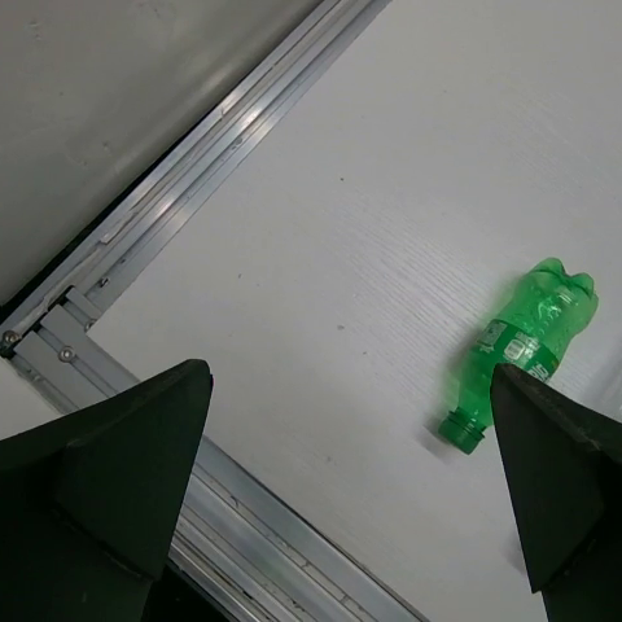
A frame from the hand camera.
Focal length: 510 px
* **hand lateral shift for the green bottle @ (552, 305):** Right 142 millimeters.
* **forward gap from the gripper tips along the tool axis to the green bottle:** 162 millimeters.
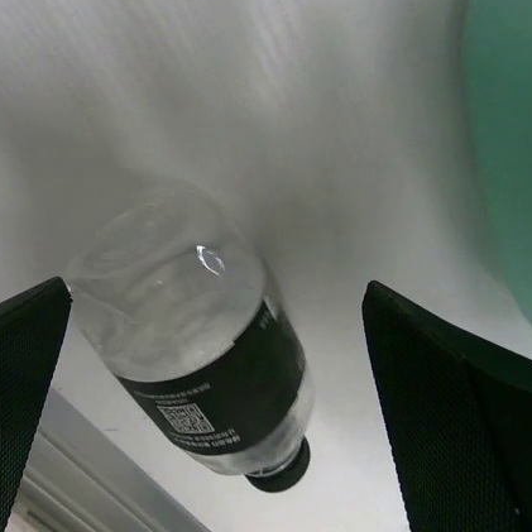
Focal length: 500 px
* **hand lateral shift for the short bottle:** Left 10 millimeters.
